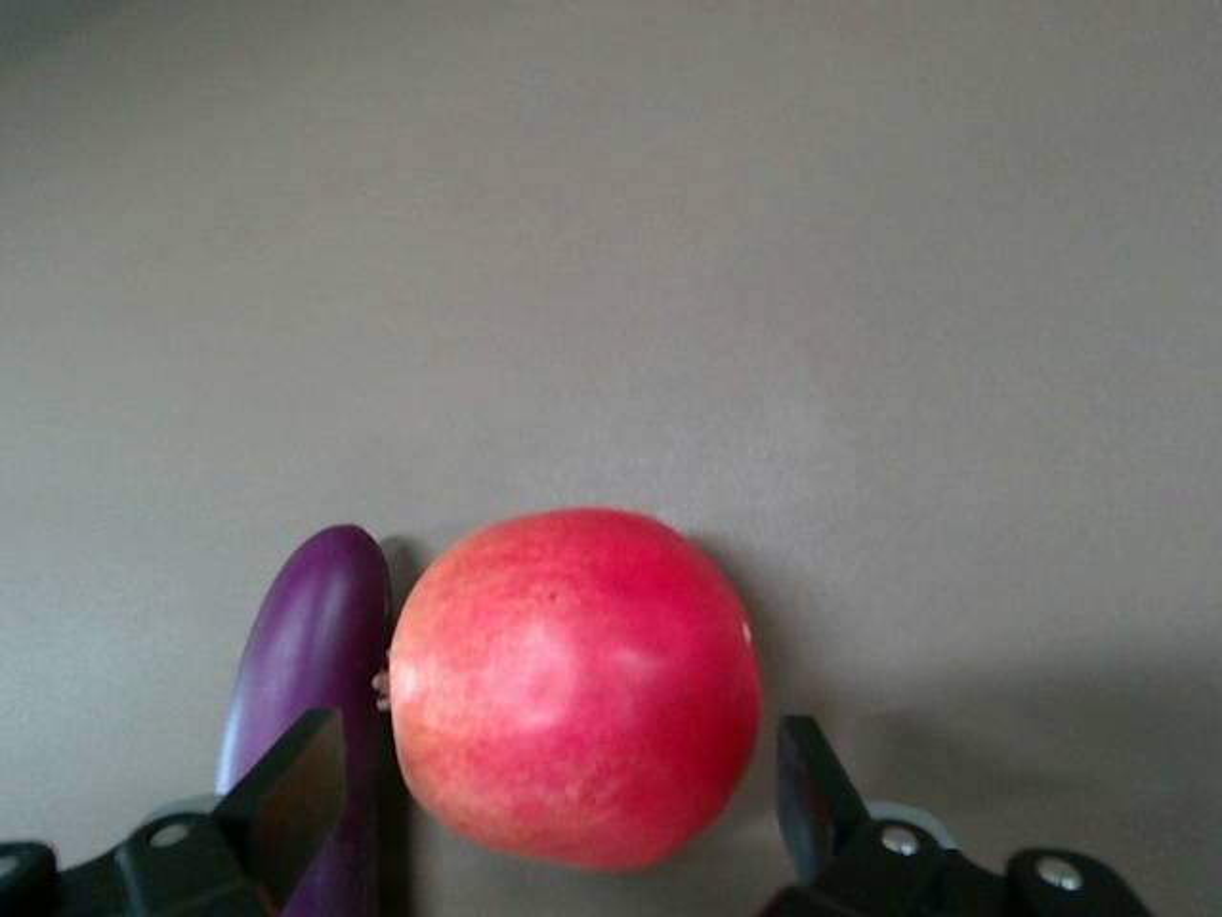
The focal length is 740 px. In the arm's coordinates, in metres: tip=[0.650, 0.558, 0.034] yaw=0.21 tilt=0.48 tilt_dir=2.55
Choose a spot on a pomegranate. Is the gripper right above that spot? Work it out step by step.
Pomegranate: pixel (575, 677)
Where the gripper would land: (567, 730)
Gap right in the image ≈ 0.014 m
Gap up in the image ≈ 0.013 m
Image right, in the arm's axes = (cos(yaw), sin(yaw)) = (cos(0.21), sin(0.21)) = (0.978, 0.208)
Image up, in the arm's axes = (-sin(yaw), cos(yaw)) = (-0.208, 0.978)
Move = gap right × image right + gap up × image up = 0.014 × (0.978, 0.208) + 0.013 × (-0.208, 0.978) = (0.011, 0.016) m
New position = tip + move = (0.650, 0.558) + (0.011, 0.016) = (0.661, 0.574) m
Distance to move = √(0.011² + 0.016²) = 0.019 m
Lined up (within 0.02 m)? 0.019 < 0.02, so yes
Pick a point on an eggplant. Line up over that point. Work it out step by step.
Eggplant: pixel (319, 635)
Where the gripper would land: (567, 730)
Gap right in the image ≈ -0.069 m
Gap up in the image ≈ 0.021 m
Image right, in the arm's axes = (cos(yaw), sin(yaw)) = (cos(0.21), sin(0.21)) = (0.978, 0.208)
Image up, in the arm's axes = (-sin(yaw), cos(yaw)) = (-0.208, 0.978)
Move = gap right × image right + gap up × image up = -0.069 × (0.978, 0.208) + 0.021 × (-0.208, 0.978) = (-0.072, 0.006) m
New position = tip + move = (0.650, 0.558) + (-0.072, 0.006) = (0.578, 0.564) m
Distance to move = √((-0.072)² + 0.006²) = 0.072 m
Lined up before moving (within 0.02 m)? 0.072 ≥ 0.02, so no
